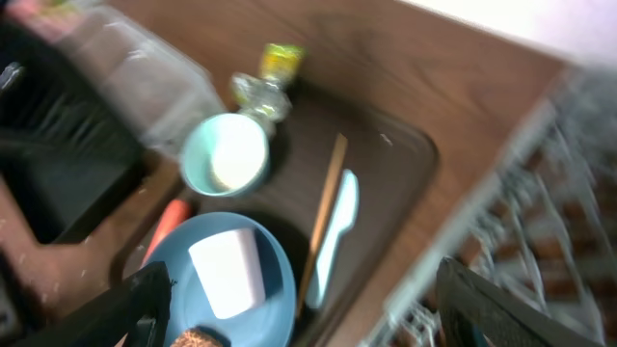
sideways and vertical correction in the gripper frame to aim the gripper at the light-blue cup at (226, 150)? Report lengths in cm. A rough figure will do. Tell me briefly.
Go 12 centimeters to the left and 9 centimeters down.
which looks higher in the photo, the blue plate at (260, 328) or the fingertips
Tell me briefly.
The fingertips are higher in the photo.
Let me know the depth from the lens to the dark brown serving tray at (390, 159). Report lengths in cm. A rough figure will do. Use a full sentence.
The distance between the camera and the dark brown serving tray at (390, 159) comes out to 42 centimeters.
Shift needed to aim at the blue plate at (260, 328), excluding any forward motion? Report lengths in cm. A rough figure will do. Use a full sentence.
Relative to where the gripper currently aims, the blue plate at (260, 328) lies 5 centimeters to the left and 25 centimeters down.
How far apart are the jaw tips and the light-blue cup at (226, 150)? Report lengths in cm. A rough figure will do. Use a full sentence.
The light-blue cup at (226, 150) is located 40 centimeters from the end effector's fingertips.
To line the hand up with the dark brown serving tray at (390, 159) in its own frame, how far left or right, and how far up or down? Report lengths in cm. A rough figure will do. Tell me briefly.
Go 11 centimeters to the right and 9 centimeters down.
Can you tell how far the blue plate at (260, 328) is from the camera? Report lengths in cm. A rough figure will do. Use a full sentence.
The depth at the blue plate at (260, 328) is 37 centimeters.
